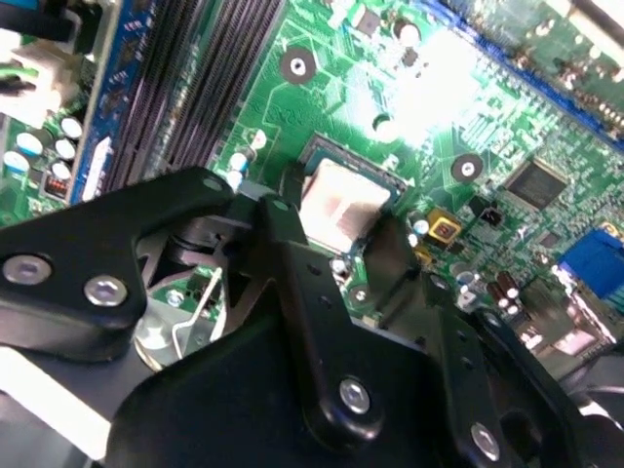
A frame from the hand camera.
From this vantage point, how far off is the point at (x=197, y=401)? 5.7 cm.
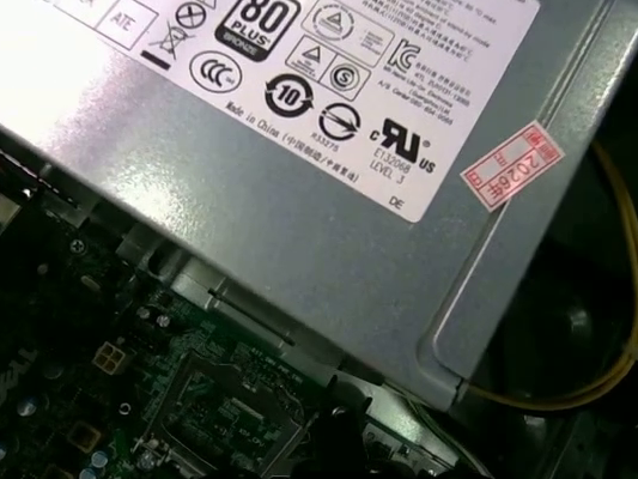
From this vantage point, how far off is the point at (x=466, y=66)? 7.2 cm.
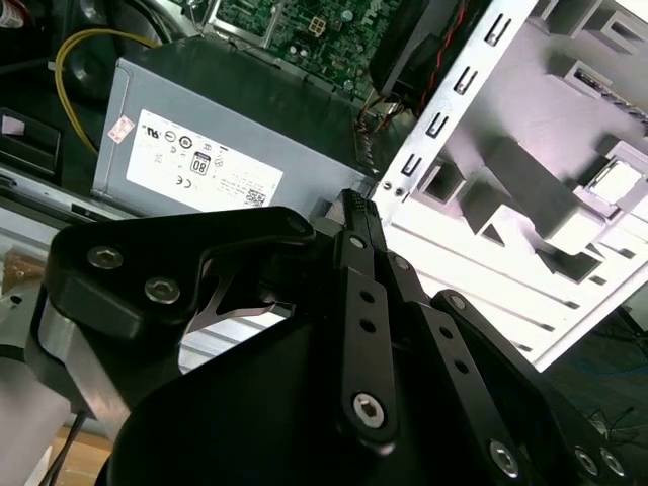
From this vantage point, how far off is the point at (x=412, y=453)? 6.8 cm.
